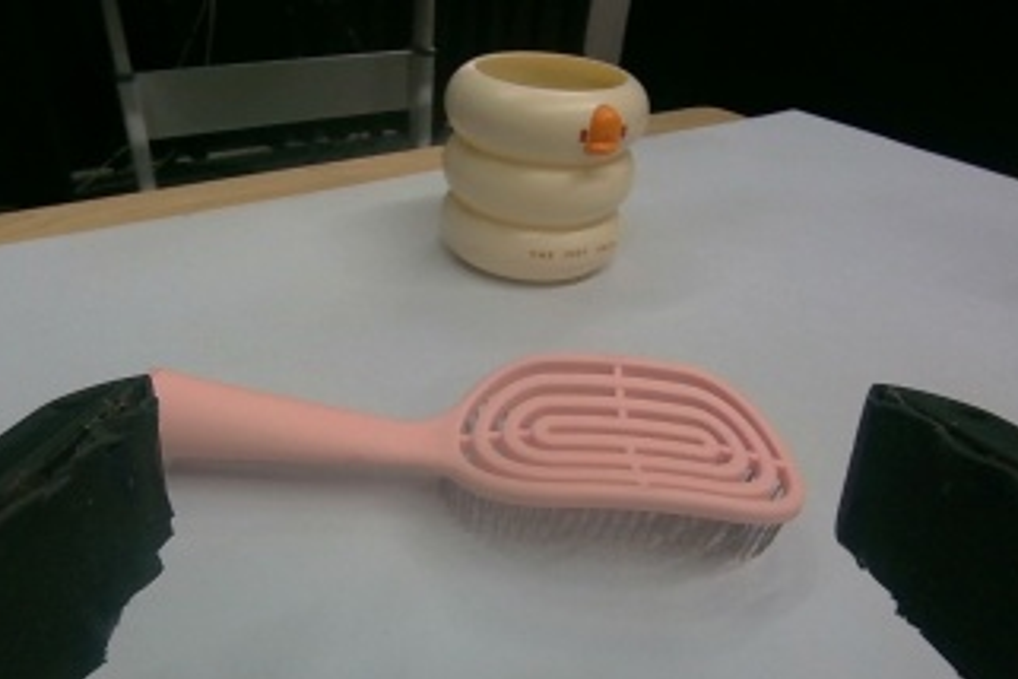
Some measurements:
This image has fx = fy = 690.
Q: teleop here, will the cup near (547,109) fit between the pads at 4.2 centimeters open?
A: No
